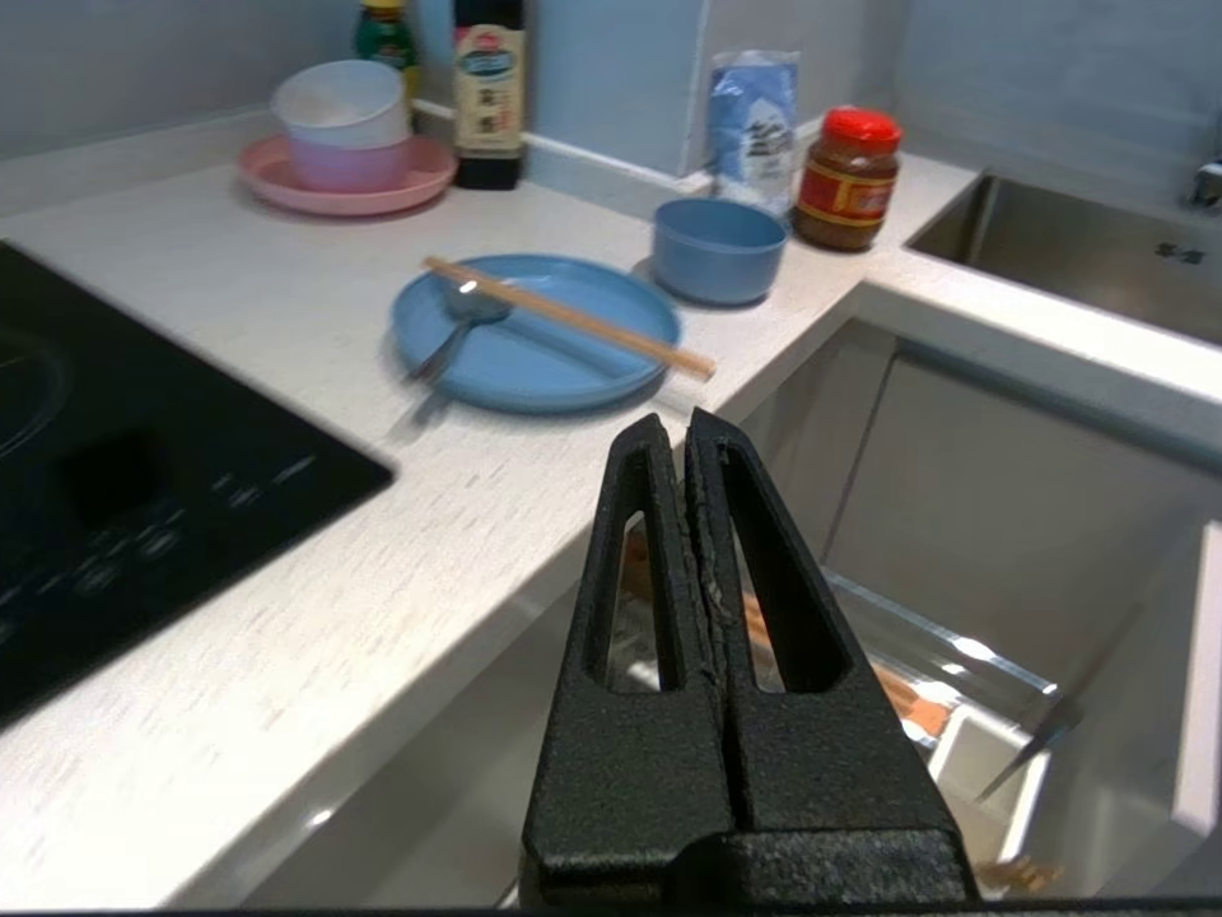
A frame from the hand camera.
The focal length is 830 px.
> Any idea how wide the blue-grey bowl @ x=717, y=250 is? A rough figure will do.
10 cm.
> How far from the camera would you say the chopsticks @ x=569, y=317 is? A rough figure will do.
57 cm.
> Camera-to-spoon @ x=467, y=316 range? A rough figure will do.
60 cm.
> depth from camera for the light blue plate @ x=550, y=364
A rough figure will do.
57 cm.
